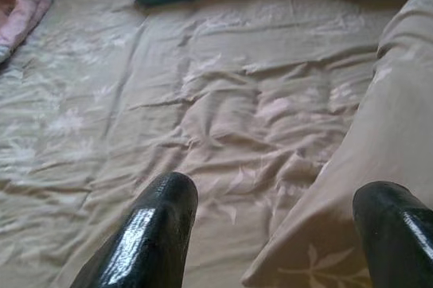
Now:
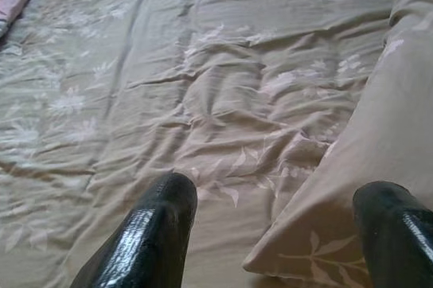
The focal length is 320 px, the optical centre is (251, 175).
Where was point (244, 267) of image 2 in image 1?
[243, 283]
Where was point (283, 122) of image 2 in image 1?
[279, 143]
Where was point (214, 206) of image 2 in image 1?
[212, 223]
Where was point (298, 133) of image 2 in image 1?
[294, 153]
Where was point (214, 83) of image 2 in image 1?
[212, 107]
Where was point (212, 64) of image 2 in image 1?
[209, 89]
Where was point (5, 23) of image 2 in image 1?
[8, 49]
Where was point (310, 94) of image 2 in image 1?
[304, 118]
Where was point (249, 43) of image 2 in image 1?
[245, 71]
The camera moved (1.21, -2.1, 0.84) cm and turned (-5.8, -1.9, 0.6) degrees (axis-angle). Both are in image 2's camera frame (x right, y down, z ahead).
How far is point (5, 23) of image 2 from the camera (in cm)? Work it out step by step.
Match in image 1: (8, 49)
Lens distortion: small
Corrected for the turn = (8, 49) rotated by (5.8, 1.9, -0.6) degrees = (12, 16)
Disparity in x = 12 - 5 = 7 px, too small to triangulate
Depth by eye: about 81.1 cm
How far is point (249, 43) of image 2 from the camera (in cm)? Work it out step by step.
Match in image 1: (245, 71)
Lens distortion: small
Corrected for the turn = (245, 71) rotated by (5.8, 1.9, -0.6) degrees = (254, 34)
Disparity in y = 34 - 43 = -9 px, too small to triangulate
Depth by eye: about 65.8 cm
